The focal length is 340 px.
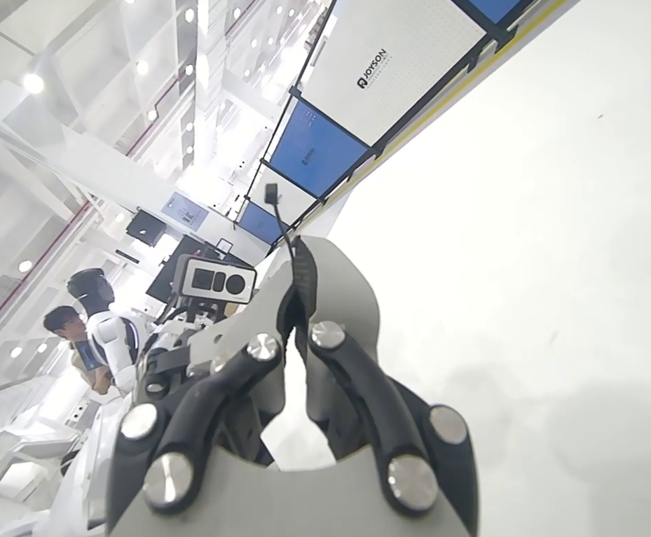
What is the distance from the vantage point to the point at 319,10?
23.386 ft

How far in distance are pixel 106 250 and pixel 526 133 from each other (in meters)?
8.148

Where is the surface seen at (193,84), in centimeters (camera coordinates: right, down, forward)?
(-311.5, -441.9, 718.3)

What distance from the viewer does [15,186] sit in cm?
556.1

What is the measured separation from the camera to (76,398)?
24.336ft

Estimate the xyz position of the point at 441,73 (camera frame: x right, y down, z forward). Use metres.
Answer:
(0.865, -1.468, 2.400)

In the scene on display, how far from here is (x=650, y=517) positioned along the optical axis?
4.70 inches

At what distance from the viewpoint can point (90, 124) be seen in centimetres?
600.7

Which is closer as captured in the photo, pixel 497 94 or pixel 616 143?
pixel 616 143

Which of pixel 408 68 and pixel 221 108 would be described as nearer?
pixel 408 68

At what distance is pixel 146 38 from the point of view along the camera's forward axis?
19.689 feet

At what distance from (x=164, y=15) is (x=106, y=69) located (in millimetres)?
1605

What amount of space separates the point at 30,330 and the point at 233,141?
22.225ft

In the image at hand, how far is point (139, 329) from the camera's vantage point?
157.2 centimetres

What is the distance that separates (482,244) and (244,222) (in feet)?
17.799

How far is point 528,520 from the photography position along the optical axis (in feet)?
0.486

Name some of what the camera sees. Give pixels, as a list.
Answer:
- thin black zip tie [272, 193]

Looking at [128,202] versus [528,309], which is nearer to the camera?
[528,309]
